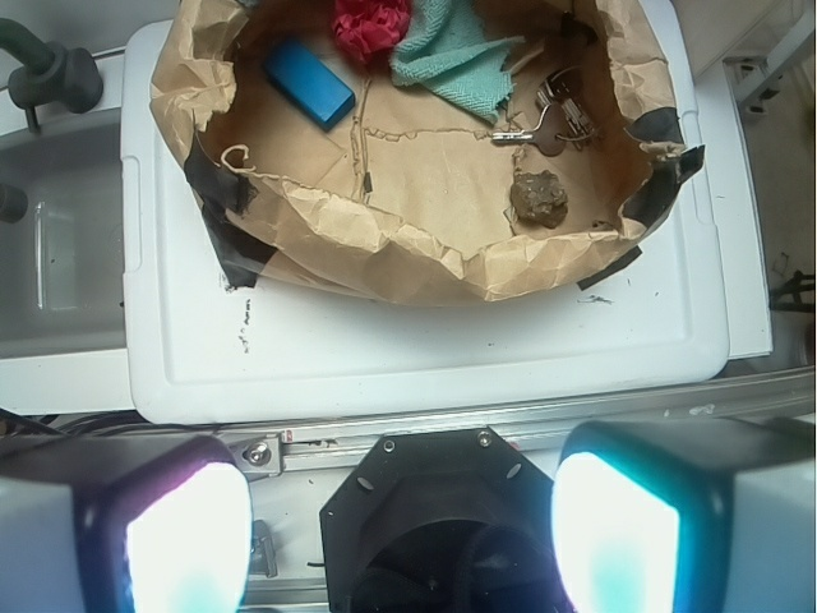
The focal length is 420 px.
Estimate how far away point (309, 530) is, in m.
0.282
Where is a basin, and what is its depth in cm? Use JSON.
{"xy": [64, 243], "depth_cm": 30.5}
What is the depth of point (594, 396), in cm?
28.7
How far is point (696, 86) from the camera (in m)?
0.297
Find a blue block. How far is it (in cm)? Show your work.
Position in the image: (310, 82)
Opposite edges: (291, 101), (324, 66)
Size in the image = √((324 - 291)² + (101 - 66)²) = 48 px
Physical size ≈ 3.3 cm
Depth = focal length × physical size / size in the image = 420 × 3.3 / 48 = 28.9 cm
